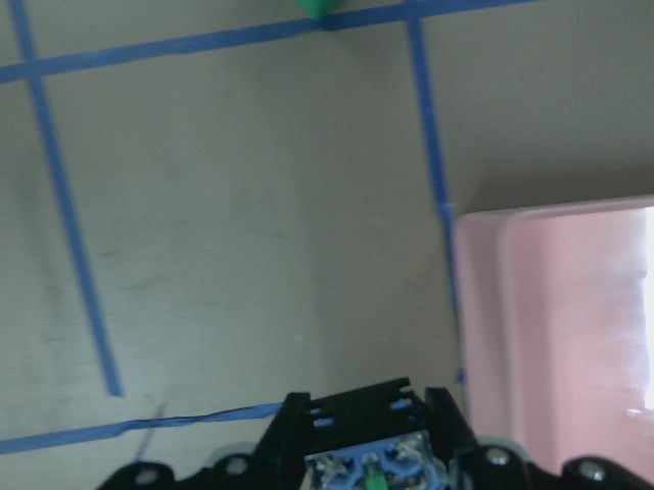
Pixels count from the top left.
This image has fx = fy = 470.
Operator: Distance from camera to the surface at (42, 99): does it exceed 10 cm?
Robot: yes
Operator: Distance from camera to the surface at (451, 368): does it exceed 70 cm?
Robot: no
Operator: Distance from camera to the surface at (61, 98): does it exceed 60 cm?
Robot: no
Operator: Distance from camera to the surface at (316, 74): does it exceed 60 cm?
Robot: no
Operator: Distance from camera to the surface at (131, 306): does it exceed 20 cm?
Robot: yes
